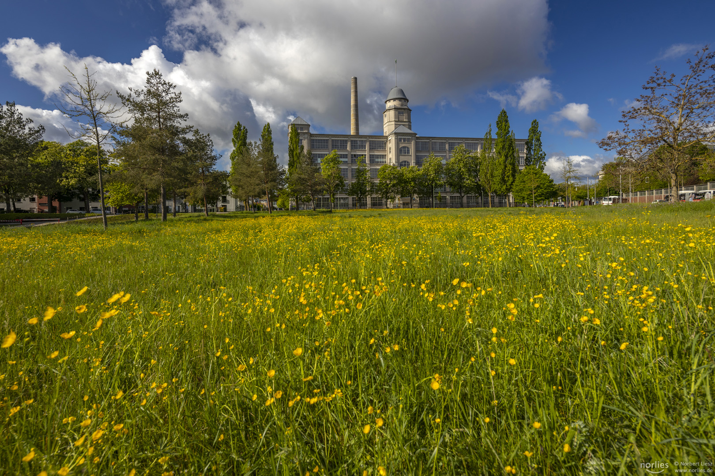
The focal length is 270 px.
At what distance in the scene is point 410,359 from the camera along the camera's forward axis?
183cm

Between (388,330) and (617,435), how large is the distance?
1200mm

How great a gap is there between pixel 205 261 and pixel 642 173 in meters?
29.5

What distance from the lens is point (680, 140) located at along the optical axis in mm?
19531

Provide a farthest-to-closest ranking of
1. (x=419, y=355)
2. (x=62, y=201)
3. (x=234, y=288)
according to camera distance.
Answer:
1. (x=62, y=201)
2. (x=234, y=288)
3. (x=419, y=355)

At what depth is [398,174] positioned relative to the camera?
5781cm

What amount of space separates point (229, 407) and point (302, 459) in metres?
0.51

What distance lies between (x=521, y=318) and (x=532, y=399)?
2.48ft

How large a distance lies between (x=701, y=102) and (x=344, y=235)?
2729cm

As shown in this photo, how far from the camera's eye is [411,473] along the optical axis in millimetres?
1081

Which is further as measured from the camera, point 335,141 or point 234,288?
point 335,141

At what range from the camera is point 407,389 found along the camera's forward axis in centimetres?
143

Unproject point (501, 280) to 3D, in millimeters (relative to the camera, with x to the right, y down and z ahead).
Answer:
(1610, 472, 3041)

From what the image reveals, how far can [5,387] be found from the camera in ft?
5.21

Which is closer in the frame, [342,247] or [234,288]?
[234,288]

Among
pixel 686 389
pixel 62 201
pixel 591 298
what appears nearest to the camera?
pixel 686 389

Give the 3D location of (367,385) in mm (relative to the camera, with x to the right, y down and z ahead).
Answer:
(59, 876, 1609)

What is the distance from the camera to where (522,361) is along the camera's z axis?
159cm

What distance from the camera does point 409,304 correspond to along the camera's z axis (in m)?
2.53

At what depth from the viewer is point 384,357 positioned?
72.2 inches

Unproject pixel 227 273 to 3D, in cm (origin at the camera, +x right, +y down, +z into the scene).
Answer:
(-203, 56, 421)

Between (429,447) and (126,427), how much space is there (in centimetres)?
142

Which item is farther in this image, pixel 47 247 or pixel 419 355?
pixel 47 247
